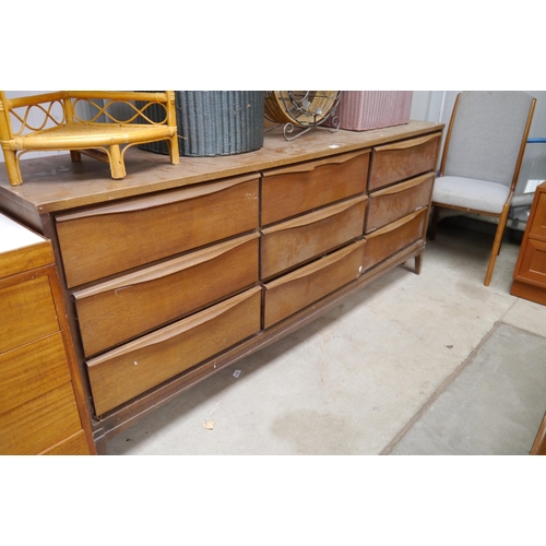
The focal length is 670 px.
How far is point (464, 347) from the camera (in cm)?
244.8
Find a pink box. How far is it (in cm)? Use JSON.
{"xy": [374, 109], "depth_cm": 245.8}
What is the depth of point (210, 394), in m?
2.183
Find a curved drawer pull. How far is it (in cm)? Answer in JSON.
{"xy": [156, 200], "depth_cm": 169.4}
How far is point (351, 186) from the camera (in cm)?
228.2
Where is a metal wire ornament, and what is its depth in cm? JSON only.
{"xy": [303, 110], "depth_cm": 233.5}
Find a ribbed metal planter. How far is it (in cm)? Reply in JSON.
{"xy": [216, 122], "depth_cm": 191.3}
